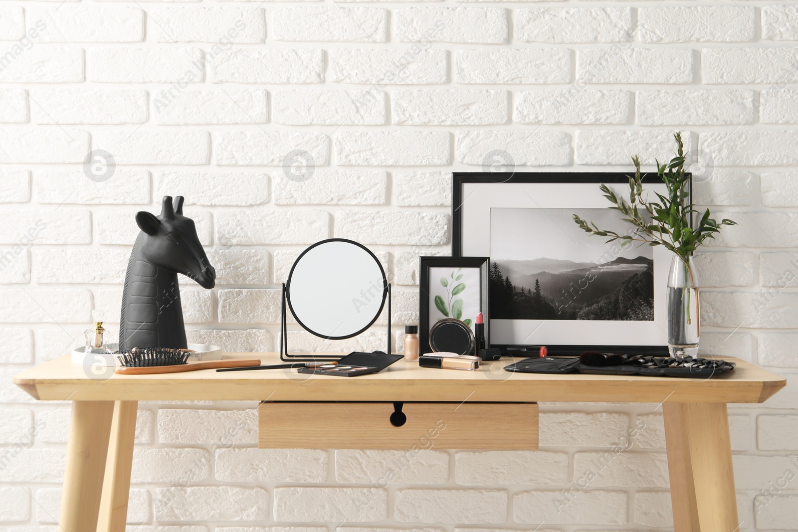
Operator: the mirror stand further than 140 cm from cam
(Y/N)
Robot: N.
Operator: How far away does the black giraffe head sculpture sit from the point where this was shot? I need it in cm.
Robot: 106.4
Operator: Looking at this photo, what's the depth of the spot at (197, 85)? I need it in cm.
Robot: 121.0
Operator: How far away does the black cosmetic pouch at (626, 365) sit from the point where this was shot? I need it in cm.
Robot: 98.9
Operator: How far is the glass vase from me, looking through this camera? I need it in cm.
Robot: 107.3
